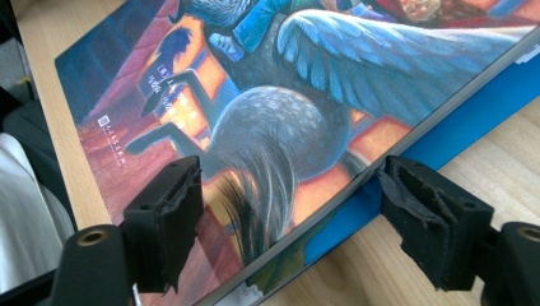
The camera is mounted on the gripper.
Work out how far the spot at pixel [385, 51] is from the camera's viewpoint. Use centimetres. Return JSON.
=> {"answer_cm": 10.3}
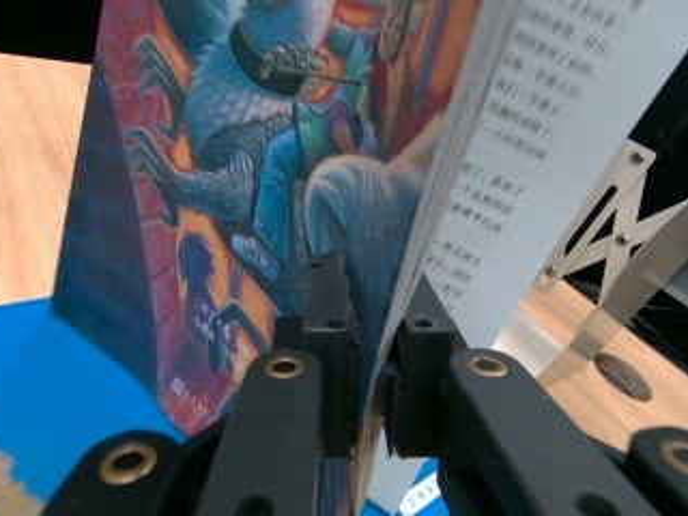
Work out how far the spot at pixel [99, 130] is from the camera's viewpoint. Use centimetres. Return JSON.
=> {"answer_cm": 16.2}
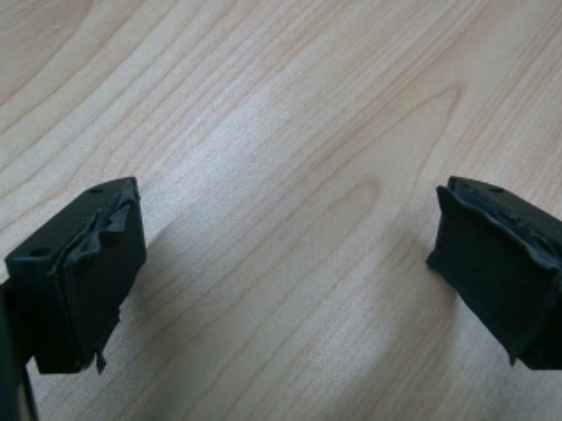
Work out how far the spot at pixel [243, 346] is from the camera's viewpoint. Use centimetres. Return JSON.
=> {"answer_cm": 9.1}
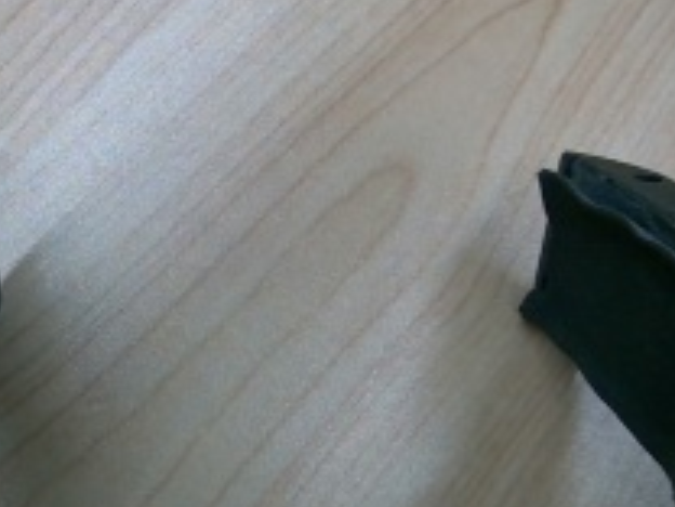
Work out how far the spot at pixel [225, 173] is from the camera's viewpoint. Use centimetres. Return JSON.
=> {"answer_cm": 10.7}
